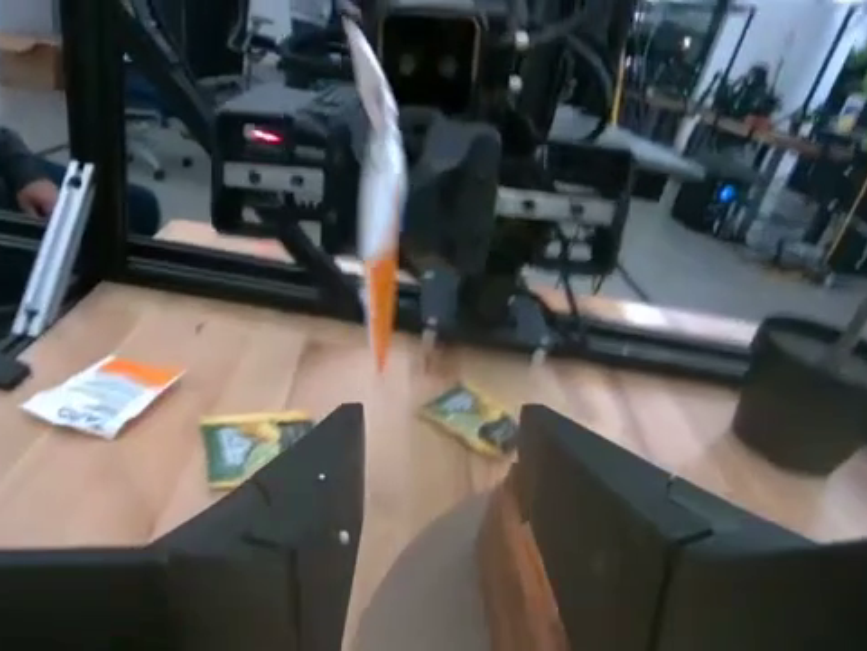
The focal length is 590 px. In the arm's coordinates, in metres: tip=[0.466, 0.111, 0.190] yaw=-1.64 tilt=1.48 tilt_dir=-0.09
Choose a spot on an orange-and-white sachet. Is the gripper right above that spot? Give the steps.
Orange-and-white sachet: pixel (382, 210)
Spot straight below the gripper: below the picture
Offset right in the picture ≈ -0.017 m
Offset up in the picture ≈ 0.086 m
Picture right, in the arm's axes = (cos(yaw), sin(yaw)) = (cos(-1.64), sin(-1.64)) = (-0.069, -0.998)
Picture up, in the arm's axes = (-sin(yaw), cos(yaw)) = (0.998, -0.069)
Move = offset right × picture right + offset up × picture up = -0.017 × (-0.069, -0.998) + 0.086 × (0.998, -0.069) = (0.087, 0.011) m
Target = tip + move = (0.466, 0.111) + (0.087, 0.011) = (0.553, 0.122) m
Distance to move = √(0.087² + 0.011²) = 0.088 m
Lined up (within 0.02 m)? 0.088 ≥ 0.02, so no
